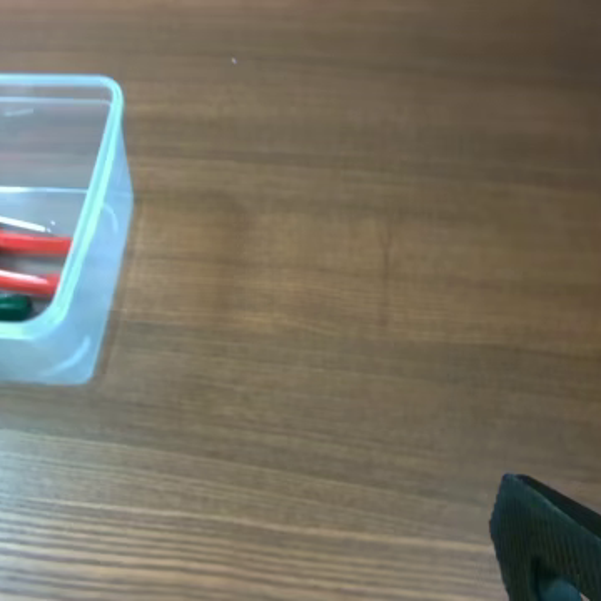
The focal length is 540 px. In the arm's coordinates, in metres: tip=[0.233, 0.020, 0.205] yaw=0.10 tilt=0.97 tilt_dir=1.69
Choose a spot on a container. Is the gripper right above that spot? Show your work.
Container: at (5, 141)
Going straight down, the gripper lands at: (240, 580)
Offset right in the picture ~ -0.171 m
Offset up in the picture ~ 0.278 m
Picture right, in the arm's axes = (cos(yaw), sin(yaw)) = (cos(0.10), sin(0.10)) = (0.995, 0.100)
Picture up, in the arm's axes = (-sin(yaw), cos(yaw)) = (-0.100, 0.995)
Move = offset right * picture right + offset up * picture up = -0.171 * (0.995, 0.100) + 0.278 * (-0.100, 0.995) = (-0.198, 0.260) m
Target = tip + move = (0.233, 0.020) + (-0.198, 0.260) = (0.035, 0.280) m
Distance to move = sqrt((-0.198)**2 + 0.260**2) = 0.327 m
Lined up (within 0.02 m)? 0.327 >= 0.02, so no
